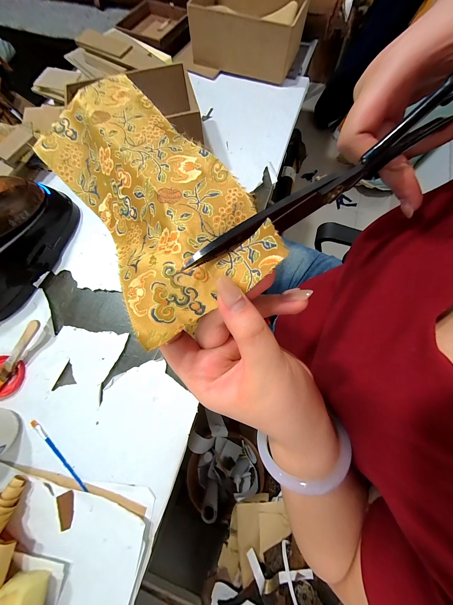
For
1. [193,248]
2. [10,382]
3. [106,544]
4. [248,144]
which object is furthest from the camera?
[248,144]

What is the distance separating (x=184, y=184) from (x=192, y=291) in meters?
0.073

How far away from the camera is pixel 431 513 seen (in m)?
0.126

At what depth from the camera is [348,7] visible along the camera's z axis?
0.550 m

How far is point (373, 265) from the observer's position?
20.4 cm

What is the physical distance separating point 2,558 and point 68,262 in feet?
1.489

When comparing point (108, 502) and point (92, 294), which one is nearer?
point (108, 502)

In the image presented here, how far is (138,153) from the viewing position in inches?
5.59

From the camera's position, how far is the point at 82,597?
0.873 feet

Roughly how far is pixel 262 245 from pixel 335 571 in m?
0.326

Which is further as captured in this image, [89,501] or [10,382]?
[10,382]

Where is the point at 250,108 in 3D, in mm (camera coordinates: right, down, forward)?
(65, -516, 540)

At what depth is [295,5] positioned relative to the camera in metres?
0.519

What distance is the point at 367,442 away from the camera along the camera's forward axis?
16.1cm

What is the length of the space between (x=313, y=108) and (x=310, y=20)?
4.055 feet

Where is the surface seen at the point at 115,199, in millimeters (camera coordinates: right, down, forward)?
(-87, -81, 159)

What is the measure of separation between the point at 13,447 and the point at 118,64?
820 mm

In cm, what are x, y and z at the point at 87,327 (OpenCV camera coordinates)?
(-26.3, 4.7, 38.4)

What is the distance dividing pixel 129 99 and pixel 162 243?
0.419 ft

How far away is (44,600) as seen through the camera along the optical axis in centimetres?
26.0

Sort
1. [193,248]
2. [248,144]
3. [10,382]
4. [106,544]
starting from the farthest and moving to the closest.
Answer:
[248,144]
[10,382]
[106,544]
[193,248]

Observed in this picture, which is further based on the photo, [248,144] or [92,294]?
[248,144]

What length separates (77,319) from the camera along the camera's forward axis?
39.0cm
